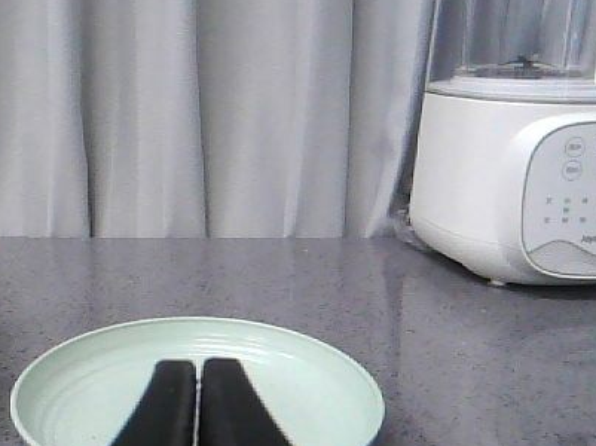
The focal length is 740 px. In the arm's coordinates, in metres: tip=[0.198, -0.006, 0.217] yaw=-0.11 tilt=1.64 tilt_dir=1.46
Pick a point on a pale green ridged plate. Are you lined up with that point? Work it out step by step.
Pale green ridged plate: pixel (320, 402)
Spot straight below the gripper: below the image
Offset right in the image ≈ 0.069 m
Offset up in the image ≈ 0.263 m
Image right, in the arm's axes = (cos(yaw), sin(yaw)) = (cos(-0.11), sin(-0.11)) = (0.994, -0.110)
Image up, in the arm's axes = (-sin(yaw), cos(yaw)) = (0.110, 0.994)
Move = offset right · image right + offset up · image up = 0.069 · (0.994, -0.110) + 0.263 · (0.110, 0.994) = (0.098, 0.254) m
Goal = tip + move = (0.198, -0.006) + (0.098, 0.254) = (0.296, 0.248) m
Distance to move = √(0.098² + 0.254²) = 0.272 m
Lined up (within 0.02 m)? 0.272 ≥ 0.02, so no
